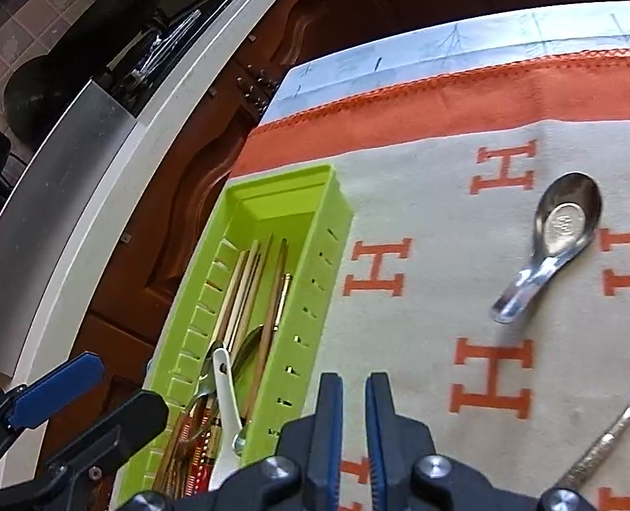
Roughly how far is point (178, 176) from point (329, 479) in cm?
49.2

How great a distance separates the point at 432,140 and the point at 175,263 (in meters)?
0.351

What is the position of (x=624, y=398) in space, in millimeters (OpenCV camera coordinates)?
(156, 71, 160)

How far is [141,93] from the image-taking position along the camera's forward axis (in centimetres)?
55.7

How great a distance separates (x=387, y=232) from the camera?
0.992 ft

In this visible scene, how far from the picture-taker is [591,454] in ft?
0.510

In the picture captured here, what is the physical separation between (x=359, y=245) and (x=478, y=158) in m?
0.112

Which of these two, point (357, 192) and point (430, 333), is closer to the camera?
point (430, 333)

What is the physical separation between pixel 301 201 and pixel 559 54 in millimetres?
273

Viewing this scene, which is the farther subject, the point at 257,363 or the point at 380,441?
the point at 257,363

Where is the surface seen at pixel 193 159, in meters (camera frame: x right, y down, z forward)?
(-0.162, -0.127, 0.531)

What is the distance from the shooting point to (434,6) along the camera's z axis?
0.763 m

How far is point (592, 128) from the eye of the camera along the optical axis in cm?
24.6

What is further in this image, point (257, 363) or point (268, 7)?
point (268, 7)

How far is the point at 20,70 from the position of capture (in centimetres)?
72.0

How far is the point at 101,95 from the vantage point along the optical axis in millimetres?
453

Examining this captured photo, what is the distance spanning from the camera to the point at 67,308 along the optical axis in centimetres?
37.2

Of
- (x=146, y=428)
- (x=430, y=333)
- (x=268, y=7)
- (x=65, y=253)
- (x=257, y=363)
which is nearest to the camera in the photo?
(x=146, y=428)

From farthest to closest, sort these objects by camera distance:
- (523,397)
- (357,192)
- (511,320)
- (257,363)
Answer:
(357,192)
(257,363)
(511,320)
(523,397)

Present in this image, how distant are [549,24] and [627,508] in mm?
425

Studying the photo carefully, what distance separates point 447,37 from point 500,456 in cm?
41.7

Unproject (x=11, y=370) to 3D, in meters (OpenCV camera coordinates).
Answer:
(-0.338, 0.119, 0.358)

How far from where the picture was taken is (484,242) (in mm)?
254
